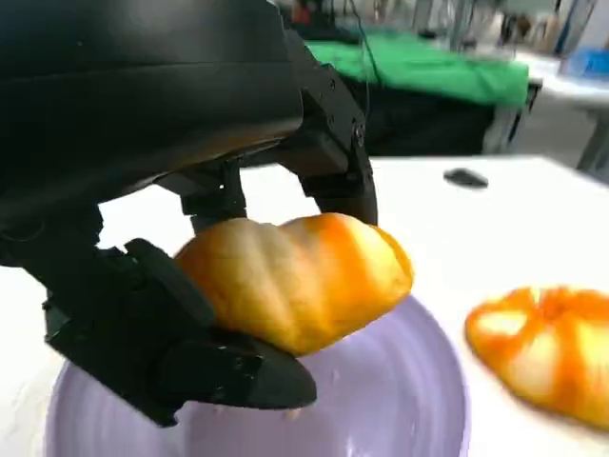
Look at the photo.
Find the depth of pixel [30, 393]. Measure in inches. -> Estimated at 7.6 in.
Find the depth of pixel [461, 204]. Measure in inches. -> Estimated at 17.0 in.
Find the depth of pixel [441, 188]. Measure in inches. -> Estimated at 18.2 in.
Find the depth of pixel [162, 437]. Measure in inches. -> Estimated at 7.0 in.
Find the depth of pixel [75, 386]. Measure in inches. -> Estimated at 7.0 in.
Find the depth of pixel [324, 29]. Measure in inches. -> Estimated at 39.3 in.
